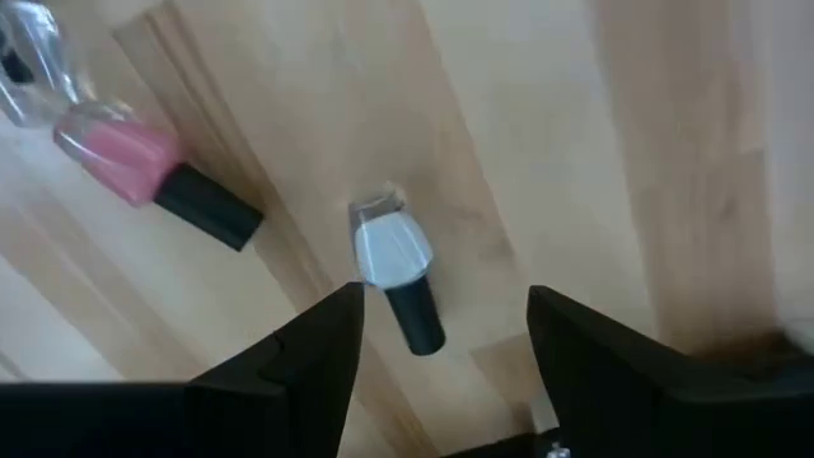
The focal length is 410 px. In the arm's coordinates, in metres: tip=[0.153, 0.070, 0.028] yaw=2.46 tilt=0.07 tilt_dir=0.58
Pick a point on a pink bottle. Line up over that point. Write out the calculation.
Pink bottle: pixel (140, 172)
Where the gripper would land: (439, 233)
Offset right in the image ≈ -0.091 m
Offset up in the image ≈ 0.027 m
Image right, in the arm's axes = (cos(yaw), sin(yaw)) = (cos(2.46), sin(2.46)) = (-0.777, 0.630)
Image up, in the arm's axes = (-sin(yaw), cos(yaw)) = (-0.630, -0.777)
Move = offset right × image right + offset up × image up = -0.091 × (-0.777, 0.630) + 0.027 × (-0.630, -0.777) = (0.054, -0.078) m
Goal = tip + move = (0.153, 0.070) + (0.054, -0.078) = (0.207, -0.008) m
Length of the move = √(0.054² + (-0.078)²) = 0.095 m
Lined up before the move (within 0.02 m)? 0.095 ≥ 0.02, so no
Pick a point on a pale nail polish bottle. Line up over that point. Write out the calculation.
Pale nail polish bottle: pixel (397, 270)
Where the gripper would land: (439, 233)
Offset right in the image ≈ -0.015 m
Offset up in the image ≈ -0.006 m
Image right, in the arm's axes = (cos(yaw), sin(yaw)) = (cos(2.46), sin(2.46)) = (-0.777, 0.630)
Image up, in the arm's axes = (-sin(yaw), cos(yaw)) = (-0.630, -0.777)
Move = offset right × image right + offset up × image up = -0.015 × (-0.777, 0.630) + (-0.006) × (-0.630, -0.777) = (0.015, -0.005) m
Goal = tip + move = (0.153, 0.070) + (0.015, -0.005) = (0.168, 0.065) m
Length of the move = √(0.015² + (-0.005)²) = 0.016 m
Lined up before the move (within 0.02 m)? 0.016 < 0.02, so yes
